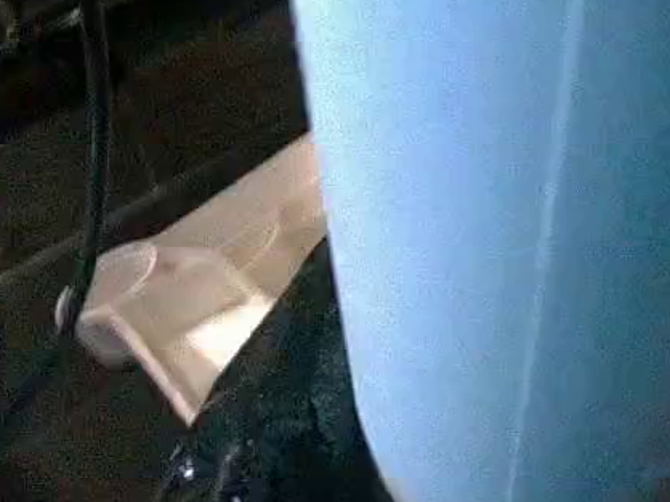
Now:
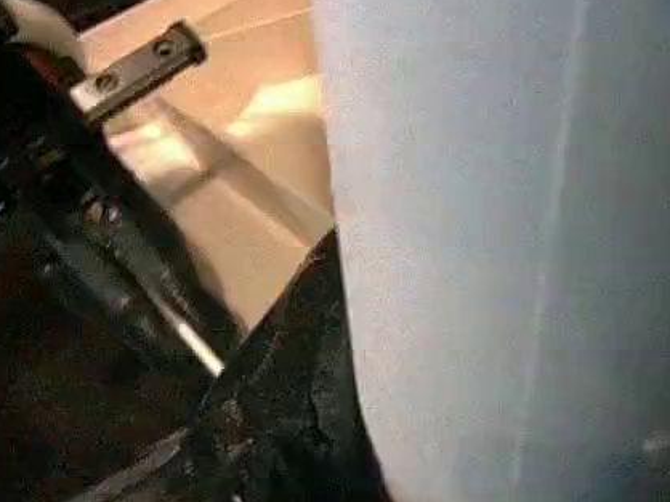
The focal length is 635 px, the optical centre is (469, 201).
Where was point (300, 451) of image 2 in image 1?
on the gripper
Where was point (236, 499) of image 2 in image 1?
on the gripper
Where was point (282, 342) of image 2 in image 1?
on the gripper
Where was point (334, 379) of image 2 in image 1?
on the gripper
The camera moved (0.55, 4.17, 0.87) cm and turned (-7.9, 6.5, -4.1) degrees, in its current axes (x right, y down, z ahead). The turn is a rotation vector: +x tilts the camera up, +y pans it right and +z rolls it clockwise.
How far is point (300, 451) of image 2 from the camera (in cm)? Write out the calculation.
Same point in image 1: it moves with the camera, so can't triangulate
Depth by eye ≈ 6.6 cm
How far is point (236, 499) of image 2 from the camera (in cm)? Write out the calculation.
Same point in image 1: it moves with the camera, so can't triangulate
Depth by eye ≈ 6.0 cm
